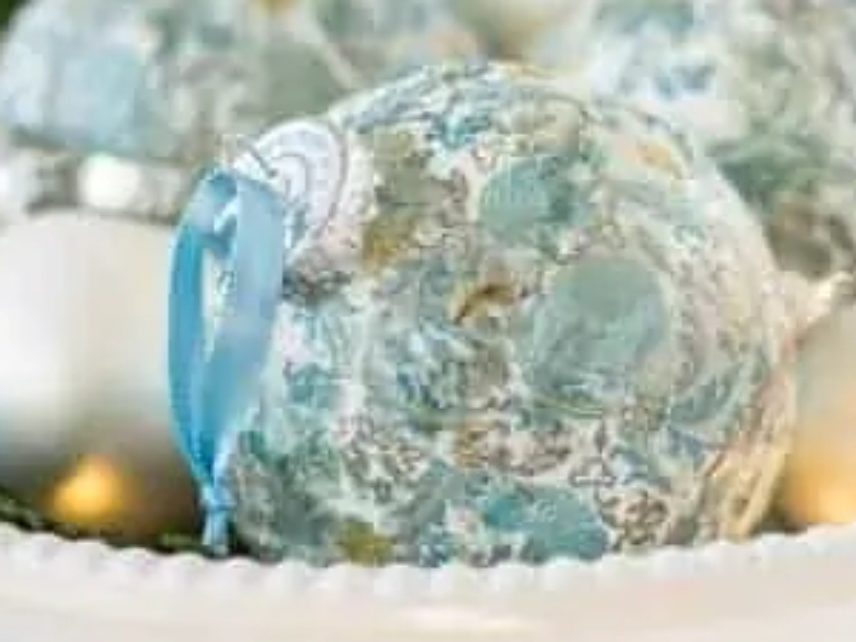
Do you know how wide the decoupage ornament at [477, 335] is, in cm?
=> 8.5 cm
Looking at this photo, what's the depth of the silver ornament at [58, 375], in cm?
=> 71.6 cm
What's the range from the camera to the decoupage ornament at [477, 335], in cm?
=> 68.3 cm
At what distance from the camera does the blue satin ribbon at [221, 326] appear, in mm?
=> 684 mm
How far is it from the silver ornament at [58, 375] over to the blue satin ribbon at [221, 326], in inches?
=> 1.6 in
